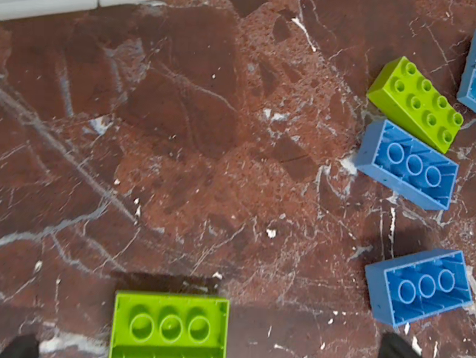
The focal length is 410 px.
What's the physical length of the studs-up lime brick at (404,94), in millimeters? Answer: I'd guess 67 mm.
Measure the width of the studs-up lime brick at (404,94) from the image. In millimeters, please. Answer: I'd estimate 35 mm.
